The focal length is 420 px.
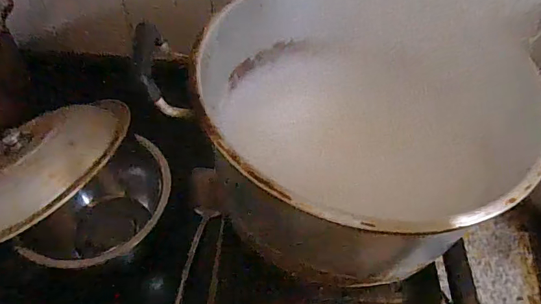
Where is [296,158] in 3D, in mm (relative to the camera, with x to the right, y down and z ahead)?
(43, 12, 721)

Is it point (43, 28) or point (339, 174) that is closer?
point (339, 174)

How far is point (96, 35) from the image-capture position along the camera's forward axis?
3.114 feet

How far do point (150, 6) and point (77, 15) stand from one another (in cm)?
16.1

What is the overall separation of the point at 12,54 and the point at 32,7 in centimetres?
10.4

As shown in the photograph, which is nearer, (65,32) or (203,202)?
(203,202)

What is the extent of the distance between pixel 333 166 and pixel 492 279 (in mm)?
354

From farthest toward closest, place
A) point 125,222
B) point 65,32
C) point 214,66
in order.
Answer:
point 65,32 > point 125,222 > point 214,66

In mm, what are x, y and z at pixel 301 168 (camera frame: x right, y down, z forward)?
(53, 30, 725)

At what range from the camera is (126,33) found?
974mm

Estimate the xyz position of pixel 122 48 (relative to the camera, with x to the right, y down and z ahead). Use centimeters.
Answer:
(-34.4, -23.9, 98.0)

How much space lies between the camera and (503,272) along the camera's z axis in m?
0.764

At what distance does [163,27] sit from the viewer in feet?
3.339

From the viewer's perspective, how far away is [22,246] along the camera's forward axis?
631 millimetres

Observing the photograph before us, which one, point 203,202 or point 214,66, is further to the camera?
point 203,202

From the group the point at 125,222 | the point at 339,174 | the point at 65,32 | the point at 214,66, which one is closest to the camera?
the point at 214,66

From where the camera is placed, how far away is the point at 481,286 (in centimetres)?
74.5

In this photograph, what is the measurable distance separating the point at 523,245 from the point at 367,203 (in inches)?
12.63

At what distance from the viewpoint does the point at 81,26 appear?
0.929 meters

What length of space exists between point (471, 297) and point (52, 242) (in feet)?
2.142

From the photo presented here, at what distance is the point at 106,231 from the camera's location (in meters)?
0.787

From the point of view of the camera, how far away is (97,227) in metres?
0.773

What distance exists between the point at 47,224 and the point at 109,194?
0.436 ft
